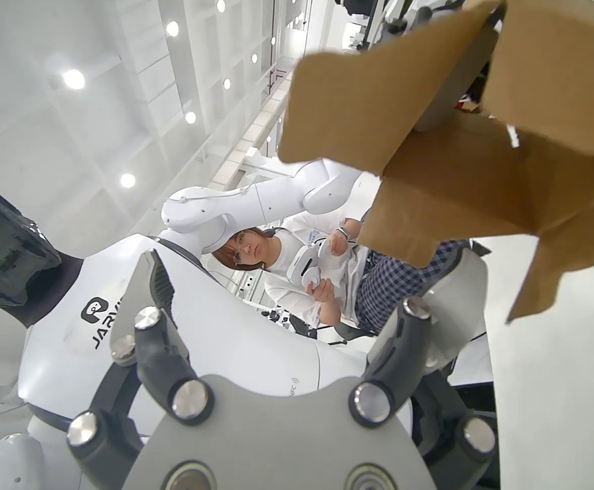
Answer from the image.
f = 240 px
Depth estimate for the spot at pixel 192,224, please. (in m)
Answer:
0.458 metres from the camera.
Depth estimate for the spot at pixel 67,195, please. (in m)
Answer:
3.198 metres from the camera.
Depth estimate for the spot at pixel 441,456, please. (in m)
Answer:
0.062 metres from the camera.
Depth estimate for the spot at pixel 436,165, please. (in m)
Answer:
0.115 metres from the camera.
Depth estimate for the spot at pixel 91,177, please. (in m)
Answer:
3.404 metres from the camera.
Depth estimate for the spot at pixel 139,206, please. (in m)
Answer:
4.232 metres from the camera.
